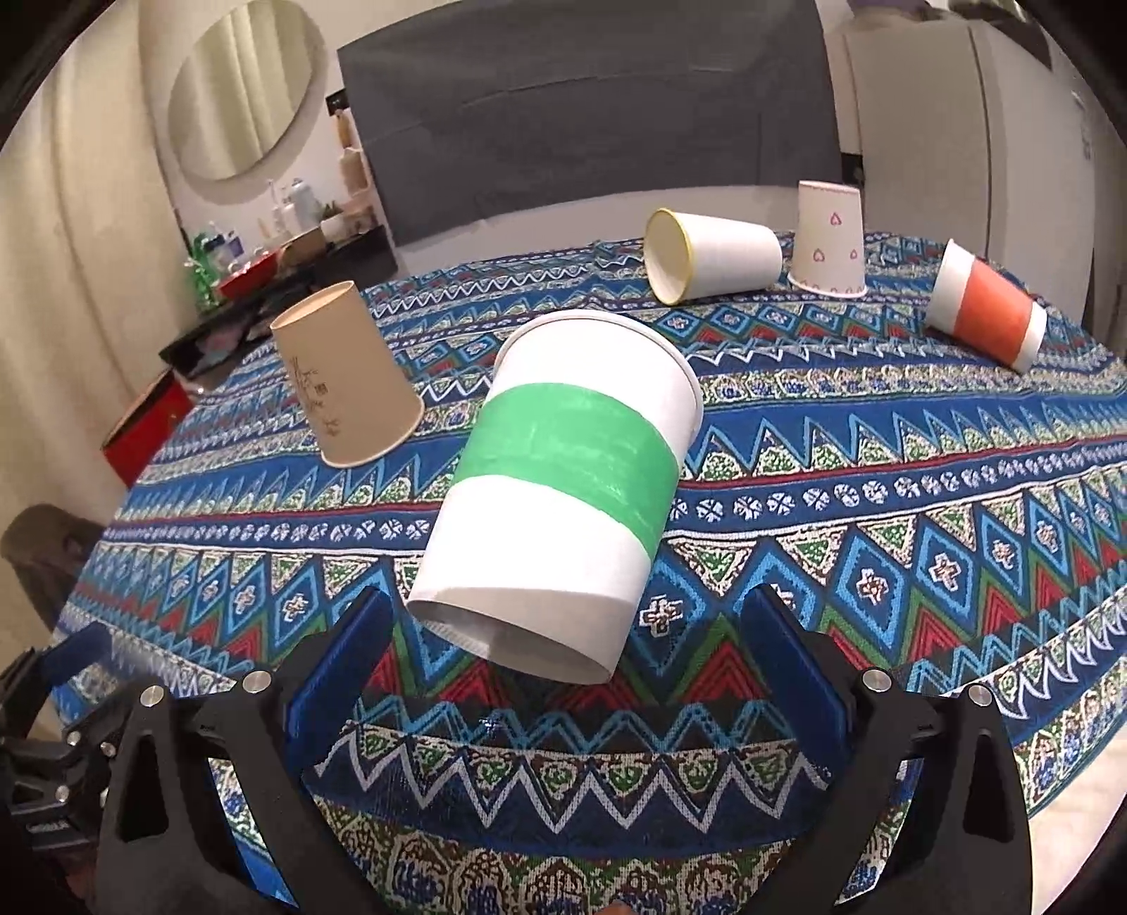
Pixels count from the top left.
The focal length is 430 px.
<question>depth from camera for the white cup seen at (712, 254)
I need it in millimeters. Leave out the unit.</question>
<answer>254</answer>
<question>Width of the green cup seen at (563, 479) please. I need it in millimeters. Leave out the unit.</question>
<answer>54</answer>
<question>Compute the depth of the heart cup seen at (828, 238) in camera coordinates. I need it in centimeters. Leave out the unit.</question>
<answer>25.6</answer>
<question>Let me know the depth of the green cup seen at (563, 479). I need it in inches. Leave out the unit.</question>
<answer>3.7</answer>
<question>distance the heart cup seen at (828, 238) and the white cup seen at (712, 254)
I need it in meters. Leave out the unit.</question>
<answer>0.112</answer>
